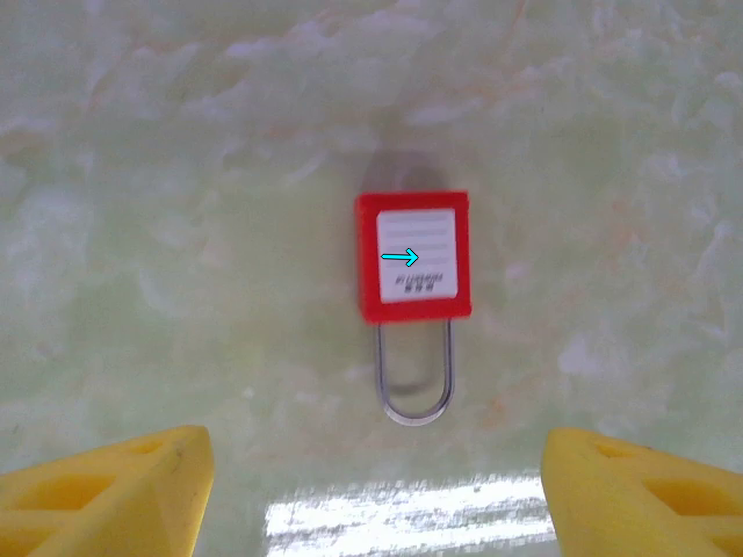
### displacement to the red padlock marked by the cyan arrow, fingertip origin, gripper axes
1.2 cm to the right, 0.2 cm up and 7.3 cm forward

